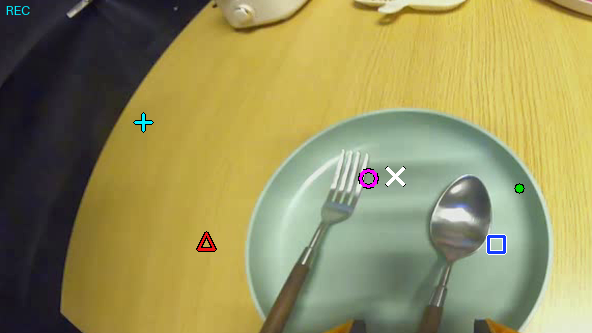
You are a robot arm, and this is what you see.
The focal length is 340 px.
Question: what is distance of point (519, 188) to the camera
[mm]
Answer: roughly 184 mm

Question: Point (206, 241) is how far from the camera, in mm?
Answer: roughly 309 mm

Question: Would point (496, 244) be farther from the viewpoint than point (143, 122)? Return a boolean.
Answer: false

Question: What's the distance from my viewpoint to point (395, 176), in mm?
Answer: roughly 241 mm

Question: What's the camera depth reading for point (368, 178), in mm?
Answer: roughly 250 mm

